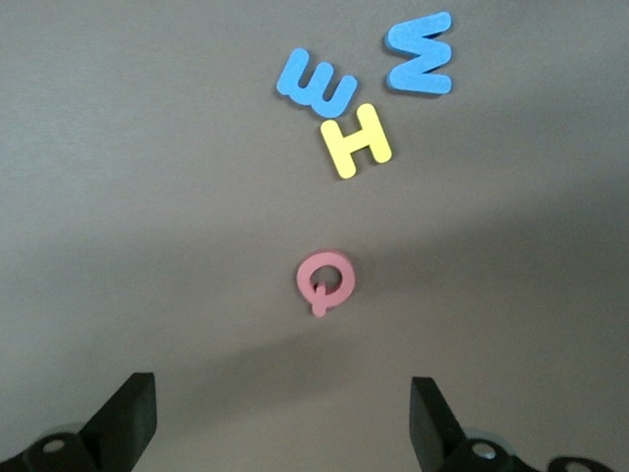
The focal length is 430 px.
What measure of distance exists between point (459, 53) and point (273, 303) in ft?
0.55

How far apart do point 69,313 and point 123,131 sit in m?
0.11

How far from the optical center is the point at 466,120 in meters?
0.23

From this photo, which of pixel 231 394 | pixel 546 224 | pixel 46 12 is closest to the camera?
pixel 46 12

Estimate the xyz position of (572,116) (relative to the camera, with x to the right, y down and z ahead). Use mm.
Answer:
(137, -63, 229)

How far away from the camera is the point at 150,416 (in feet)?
0.48

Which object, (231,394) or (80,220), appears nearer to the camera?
(80,220)

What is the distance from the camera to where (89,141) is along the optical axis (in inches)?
8.97

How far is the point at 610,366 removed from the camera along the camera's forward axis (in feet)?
0.88

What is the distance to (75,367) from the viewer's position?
0.26m

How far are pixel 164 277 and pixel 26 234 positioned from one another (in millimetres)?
80

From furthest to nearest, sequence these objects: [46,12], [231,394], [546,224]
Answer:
[231,394], [546,224], [46,12]

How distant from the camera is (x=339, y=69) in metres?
0.22

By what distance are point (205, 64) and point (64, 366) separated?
197mm

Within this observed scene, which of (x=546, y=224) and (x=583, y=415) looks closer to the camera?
(x=546, y=224)

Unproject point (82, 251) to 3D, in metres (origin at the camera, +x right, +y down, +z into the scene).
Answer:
(-0.132, 0.009, 0.243)

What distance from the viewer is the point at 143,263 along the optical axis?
9.67 inches

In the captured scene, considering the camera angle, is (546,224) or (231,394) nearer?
(546,224)

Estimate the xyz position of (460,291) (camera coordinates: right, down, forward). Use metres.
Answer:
(0.085, 0.032, 0.253)

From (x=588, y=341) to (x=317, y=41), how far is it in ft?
0.77

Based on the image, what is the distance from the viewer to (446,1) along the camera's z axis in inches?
8.44

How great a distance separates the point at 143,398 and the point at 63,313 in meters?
0.15

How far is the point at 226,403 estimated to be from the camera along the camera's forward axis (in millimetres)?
269
